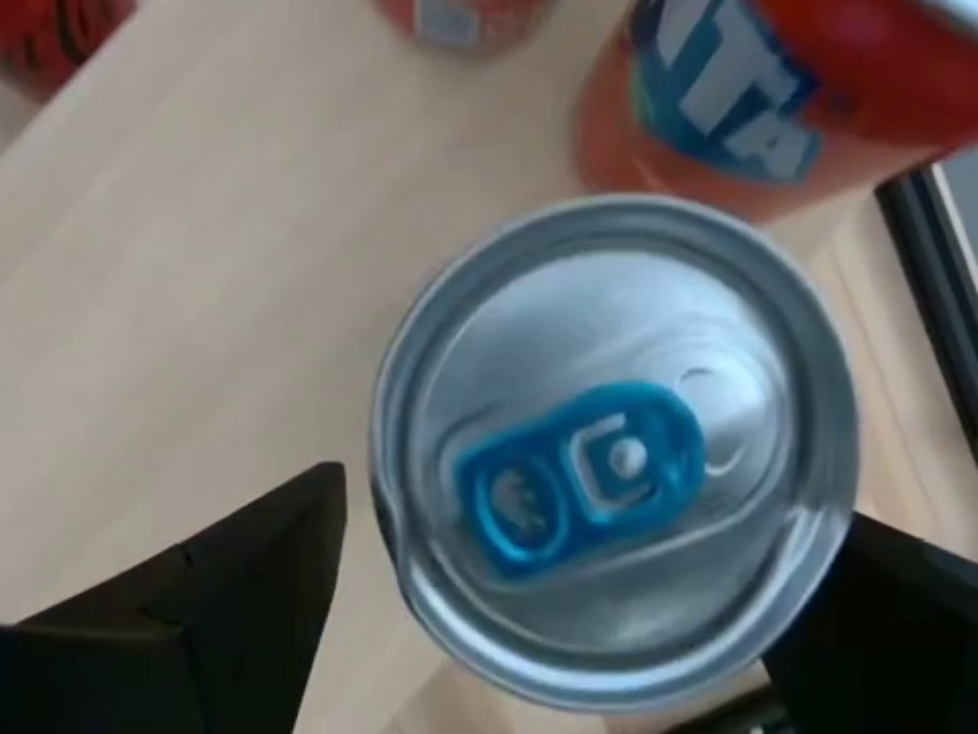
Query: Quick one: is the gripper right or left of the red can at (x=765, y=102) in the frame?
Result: left
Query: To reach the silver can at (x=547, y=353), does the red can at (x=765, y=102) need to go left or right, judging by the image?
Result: left
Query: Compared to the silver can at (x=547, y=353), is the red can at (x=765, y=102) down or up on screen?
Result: up
